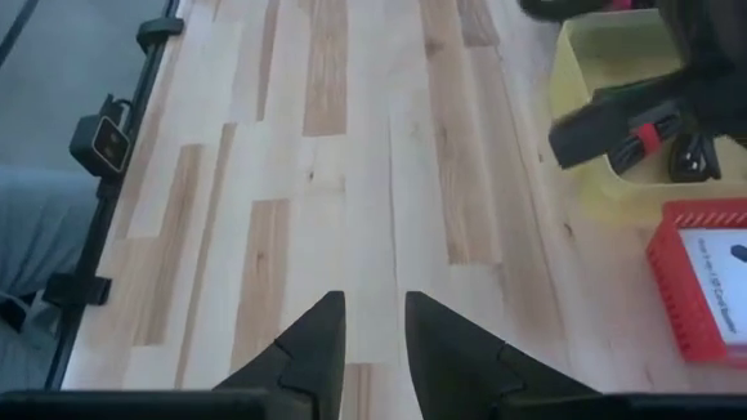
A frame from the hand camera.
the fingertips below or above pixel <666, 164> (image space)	Below
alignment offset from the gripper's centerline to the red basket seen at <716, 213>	Right 0.256 metres and down 0.033 metres
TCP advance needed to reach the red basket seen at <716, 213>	0.183 metres
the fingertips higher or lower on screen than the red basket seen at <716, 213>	Lower
